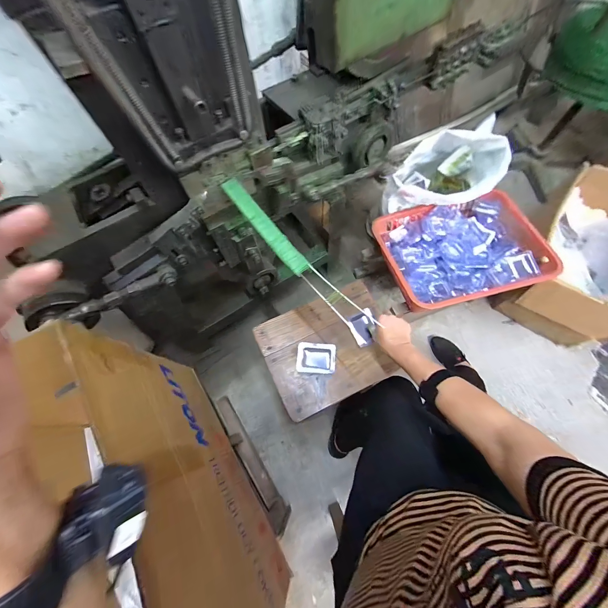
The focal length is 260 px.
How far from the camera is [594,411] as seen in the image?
3.316ft

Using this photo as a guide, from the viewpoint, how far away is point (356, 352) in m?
0.636

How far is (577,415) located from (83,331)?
1.589m

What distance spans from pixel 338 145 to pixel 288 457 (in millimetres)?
1010

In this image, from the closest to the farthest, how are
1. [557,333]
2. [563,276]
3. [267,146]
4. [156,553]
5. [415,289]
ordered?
[156,553]
[267,146]
[415,289]
[557,333]
[563,276]

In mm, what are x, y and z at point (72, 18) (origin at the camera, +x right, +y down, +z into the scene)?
(-253, -312, 286)

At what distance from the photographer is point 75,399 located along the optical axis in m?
0.372

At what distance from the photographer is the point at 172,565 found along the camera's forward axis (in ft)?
1.039

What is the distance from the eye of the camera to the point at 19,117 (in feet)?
2.416

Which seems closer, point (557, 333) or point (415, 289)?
point (415, 289)

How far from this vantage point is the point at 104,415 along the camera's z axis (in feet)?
1.311

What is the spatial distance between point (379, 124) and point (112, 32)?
59.0cm

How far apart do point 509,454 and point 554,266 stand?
82.4 cm

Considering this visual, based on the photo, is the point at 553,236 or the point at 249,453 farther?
the point at 553,236

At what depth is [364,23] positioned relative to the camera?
1.635 ft

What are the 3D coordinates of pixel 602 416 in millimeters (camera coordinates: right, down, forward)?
(1149, 431, 1004)

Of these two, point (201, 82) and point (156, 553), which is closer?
point (156, 553)

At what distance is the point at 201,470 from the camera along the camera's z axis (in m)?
0.501

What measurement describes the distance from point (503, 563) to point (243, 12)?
4.869 feet

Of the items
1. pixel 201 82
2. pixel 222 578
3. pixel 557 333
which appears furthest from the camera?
pixel 557 333

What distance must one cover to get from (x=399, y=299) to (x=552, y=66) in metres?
1.352

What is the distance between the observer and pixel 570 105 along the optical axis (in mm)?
1302

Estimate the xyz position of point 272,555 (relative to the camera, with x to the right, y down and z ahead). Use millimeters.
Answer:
(-67, 542, 564)
